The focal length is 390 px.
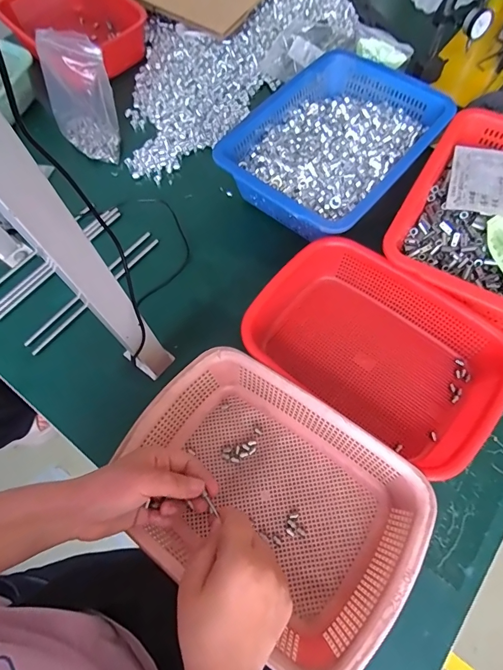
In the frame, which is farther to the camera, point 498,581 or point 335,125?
point 498,581

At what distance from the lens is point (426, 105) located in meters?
0.602

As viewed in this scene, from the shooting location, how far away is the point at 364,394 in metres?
0.506

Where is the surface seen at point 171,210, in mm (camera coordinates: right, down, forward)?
(-129, -203, 640)

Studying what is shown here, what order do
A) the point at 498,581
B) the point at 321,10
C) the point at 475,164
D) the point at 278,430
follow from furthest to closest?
the point at 498,581 > the point at 321,10 > the point at 475,164 > the point at 278,430

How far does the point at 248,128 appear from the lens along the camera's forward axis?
58.7 centimetres

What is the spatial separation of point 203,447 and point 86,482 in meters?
0.193

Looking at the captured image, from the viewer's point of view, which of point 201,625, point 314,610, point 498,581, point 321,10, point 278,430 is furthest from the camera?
point 498,581

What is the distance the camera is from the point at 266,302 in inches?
19.45

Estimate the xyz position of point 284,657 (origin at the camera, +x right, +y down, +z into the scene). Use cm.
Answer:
(2.9, 28.1, 34.3)

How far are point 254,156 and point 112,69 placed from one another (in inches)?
16.37

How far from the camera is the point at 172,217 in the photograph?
628 mm

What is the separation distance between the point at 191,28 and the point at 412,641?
1044 millimetres

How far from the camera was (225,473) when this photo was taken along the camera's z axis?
47.0cm

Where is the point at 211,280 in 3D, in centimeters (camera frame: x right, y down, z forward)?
(-6.1, -8.2, 59.9)

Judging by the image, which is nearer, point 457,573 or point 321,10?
point 457,573

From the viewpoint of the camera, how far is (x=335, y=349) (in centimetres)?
52.8

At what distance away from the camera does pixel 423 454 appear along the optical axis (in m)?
0.467

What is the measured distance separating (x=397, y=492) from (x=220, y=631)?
0.742 ft

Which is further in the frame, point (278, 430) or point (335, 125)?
point (335, 125)

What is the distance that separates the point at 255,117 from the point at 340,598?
632 millimetres

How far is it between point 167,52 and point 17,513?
0.855 meters

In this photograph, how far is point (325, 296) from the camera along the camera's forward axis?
551mm
